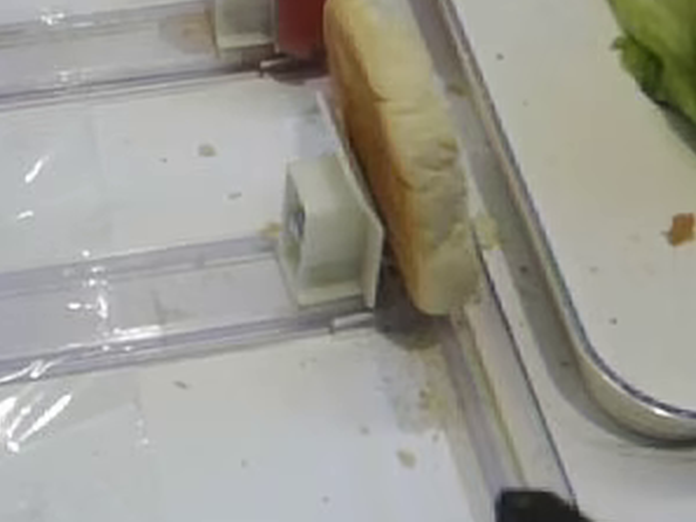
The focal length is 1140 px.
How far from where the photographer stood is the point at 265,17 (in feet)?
1.355

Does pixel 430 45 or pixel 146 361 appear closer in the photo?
pixel 146 361

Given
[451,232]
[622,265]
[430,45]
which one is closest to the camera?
[451,232]

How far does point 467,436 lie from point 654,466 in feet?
0.172

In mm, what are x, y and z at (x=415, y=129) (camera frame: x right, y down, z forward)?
(18, -35, 310)

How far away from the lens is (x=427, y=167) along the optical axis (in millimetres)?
312

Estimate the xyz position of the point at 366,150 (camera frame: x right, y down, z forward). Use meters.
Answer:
(0.005, -0.032, 0.334)

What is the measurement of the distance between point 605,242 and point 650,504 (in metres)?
0.087

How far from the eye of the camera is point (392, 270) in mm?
361

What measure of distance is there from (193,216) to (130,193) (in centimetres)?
2.5

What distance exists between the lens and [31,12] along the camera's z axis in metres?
0.440

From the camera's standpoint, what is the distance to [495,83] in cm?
41.5

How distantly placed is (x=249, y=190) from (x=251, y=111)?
1.46 inches

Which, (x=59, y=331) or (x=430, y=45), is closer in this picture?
(x=59, y=331)

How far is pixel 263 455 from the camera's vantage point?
1.115ft

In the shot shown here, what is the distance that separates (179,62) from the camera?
0.432 m

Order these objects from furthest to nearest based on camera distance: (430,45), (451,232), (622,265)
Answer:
(430,45), (622,265), (451,232)

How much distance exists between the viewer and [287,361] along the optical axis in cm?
36.0

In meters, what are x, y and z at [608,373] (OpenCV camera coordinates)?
(0.072, 0.032, 0.334)

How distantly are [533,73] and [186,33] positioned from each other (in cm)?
13.0

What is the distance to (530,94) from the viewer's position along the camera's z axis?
0.414m

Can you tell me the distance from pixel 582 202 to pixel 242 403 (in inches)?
5.14
